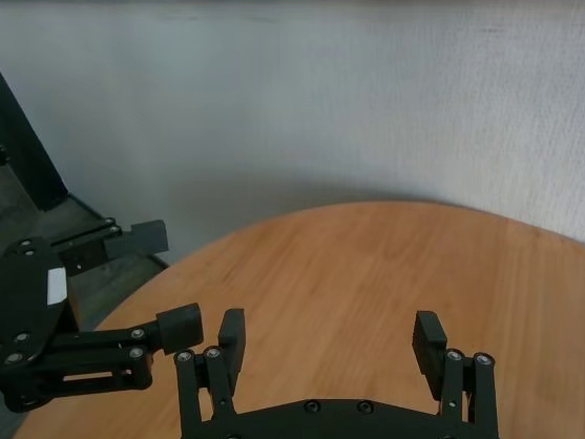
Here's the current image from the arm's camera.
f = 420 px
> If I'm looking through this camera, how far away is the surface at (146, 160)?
1176 millimeters
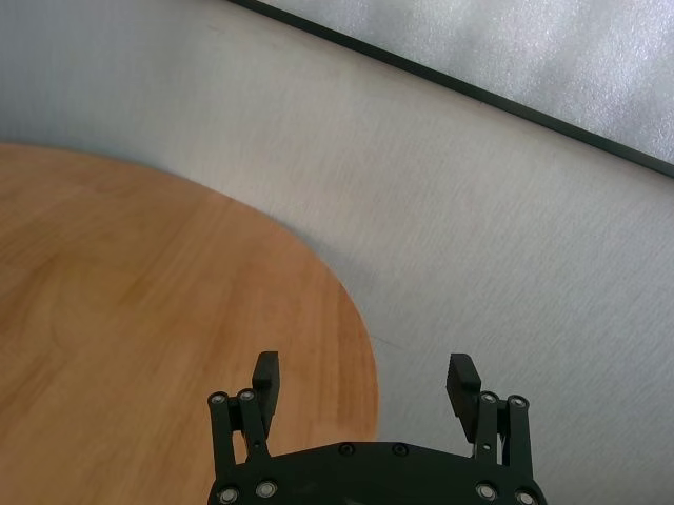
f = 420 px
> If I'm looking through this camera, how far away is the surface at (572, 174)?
470 millimeters
